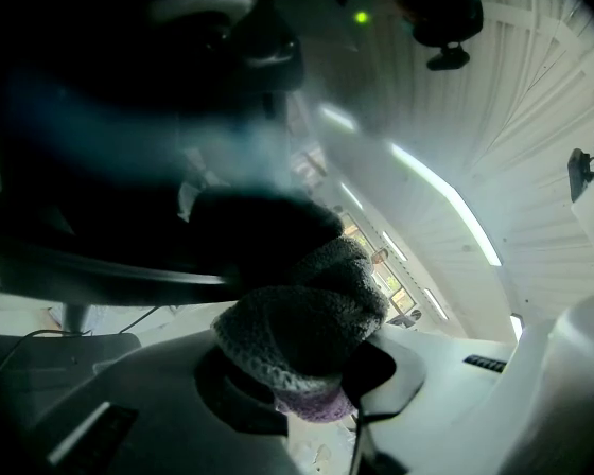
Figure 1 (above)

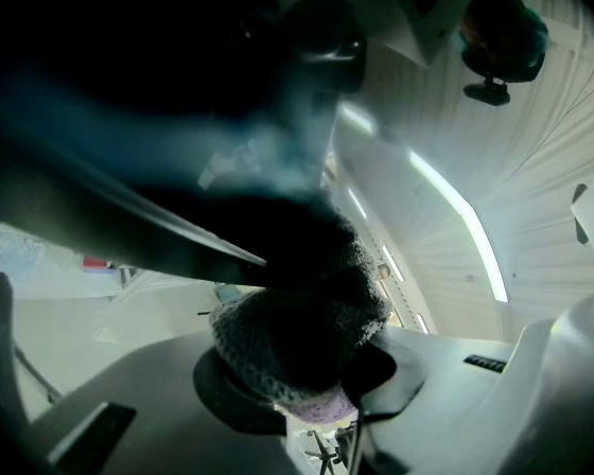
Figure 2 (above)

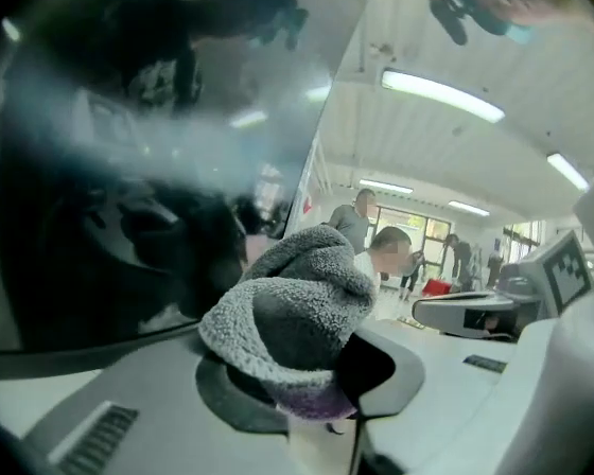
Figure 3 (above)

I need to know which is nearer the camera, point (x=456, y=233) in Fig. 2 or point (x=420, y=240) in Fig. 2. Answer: point (x=456, y=233) in Fig. 2
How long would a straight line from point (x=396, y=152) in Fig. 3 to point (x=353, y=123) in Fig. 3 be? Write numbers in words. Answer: one hundred ten centimetres
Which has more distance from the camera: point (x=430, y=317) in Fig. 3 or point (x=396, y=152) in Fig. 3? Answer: point (x=396, y=152) in Fig. 3
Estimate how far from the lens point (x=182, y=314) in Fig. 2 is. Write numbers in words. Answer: ninety-seven centimetres
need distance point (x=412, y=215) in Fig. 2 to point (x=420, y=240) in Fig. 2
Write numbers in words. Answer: fifty-five centimetres
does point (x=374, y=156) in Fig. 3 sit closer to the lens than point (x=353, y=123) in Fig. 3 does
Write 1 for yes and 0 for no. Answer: 0
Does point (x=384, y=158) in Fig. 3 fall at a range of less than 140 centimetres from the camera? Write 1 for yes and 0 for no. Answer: 0
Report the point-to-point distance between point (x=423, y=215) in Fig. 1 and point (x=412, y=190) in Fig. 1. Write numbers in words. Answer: sixty centimetres
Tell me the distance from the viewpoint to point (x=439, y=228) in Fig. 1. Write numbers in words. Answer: two hundred forty-one centimetres
